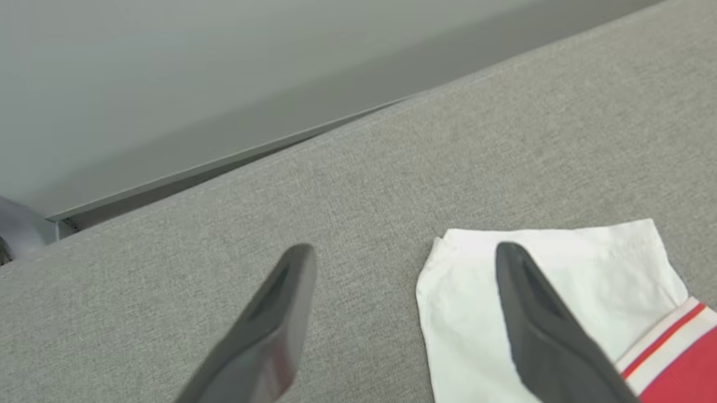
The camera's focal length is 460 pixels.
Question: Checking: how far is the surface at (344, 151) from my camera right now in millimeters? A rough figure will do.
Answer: 296 mm.

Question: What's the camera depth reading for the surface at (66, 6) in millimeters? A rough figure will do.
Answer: 358 mm.

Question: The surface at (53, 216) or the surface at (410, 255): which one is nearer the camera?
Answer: The surface at (410, 255).

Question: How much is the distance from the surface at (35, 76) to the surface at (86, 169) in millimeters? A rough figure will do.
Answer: 149 mm.

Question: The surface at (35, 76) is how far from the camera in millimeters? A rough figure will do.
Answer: 405 mm.

